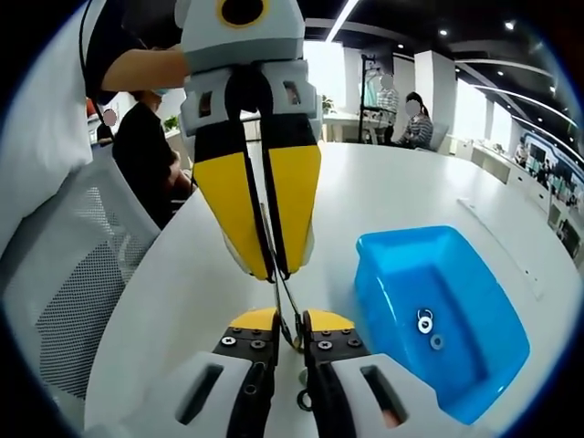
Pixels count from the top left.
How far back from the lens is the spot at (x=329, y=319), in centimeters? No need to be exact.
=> 9
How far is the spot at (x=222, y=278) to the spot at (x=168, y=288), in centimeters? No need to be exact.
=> 6
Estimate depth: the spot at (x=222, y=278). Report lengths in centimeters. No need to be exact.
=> 18
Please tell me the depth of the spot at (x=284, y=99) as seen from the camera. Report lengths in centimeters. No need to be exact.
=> 8
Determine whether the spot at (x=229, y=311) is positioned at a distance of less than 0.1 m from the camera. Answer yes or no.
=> No.
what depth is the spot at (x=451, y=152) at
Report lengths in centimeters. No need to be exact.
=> 298
